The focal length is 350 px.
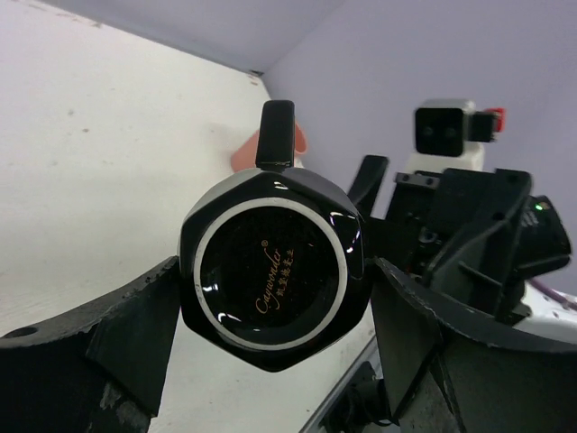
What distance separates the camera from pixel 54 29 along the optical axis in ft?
1.552

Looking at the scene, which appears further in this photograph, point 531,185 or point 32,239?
point 32,239

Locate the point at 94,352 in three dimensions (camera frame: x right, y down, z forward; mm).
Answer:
(-48, 32, 83)

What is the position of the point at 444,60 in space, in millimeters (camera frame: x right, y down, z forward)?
(324, -342, 753)

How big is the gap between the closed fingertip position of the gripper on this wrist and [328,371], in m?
0.531

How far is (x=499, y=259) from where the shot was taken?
22.5cm

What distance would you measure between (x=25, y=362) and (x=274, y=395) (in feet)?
1.601

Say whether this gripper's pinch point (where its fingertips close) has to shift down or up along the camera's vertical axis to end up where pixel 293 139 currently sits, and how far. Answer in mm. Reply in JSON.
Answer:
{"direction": "up", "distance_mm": 59}

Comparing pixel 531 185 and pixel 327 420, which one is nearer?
pixel 531 185

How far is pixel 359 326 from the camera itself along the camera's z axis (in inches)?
30.03

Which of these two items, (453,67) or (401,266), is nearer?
(401,266)

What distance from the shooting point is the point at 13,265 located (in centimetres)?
32.3

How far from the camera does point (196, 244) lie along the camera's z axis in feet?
0.383

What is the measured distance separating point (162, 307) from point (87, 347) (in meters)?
0.042

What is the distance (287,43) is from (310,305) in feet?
2.981

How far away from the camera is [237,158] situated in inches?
25.50

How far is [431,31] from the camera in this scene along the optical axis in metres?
0.757

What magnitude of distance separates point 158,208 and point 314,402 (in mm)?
382

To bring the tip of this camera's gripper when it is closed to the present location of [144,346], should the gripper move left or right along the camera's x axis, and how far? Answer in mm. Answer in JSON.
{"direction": "left", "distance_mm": 38}

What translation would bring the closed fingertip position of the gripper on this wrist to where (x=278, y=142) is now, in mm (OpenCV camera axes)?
(1, -57, 2)

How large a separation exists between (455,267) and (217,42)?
756 mm

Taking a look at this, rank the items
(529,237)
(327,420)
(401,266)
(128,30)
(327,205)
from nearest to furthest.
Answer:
1. (327,205)
2. (401,266)
3. (529,237)
4. (327,420)
5. (128,30)

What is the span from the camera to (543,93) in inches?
26.53

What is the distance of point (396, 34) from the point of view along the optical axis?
0.794 meters

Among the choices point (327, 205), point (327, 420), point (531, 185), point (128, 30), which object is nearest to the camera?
point (327, 205)

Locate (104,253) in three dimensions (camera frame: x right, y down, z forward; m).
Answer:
(-0.215, 0.038, 0.394)

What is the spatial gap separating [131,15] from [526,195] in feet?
2.187
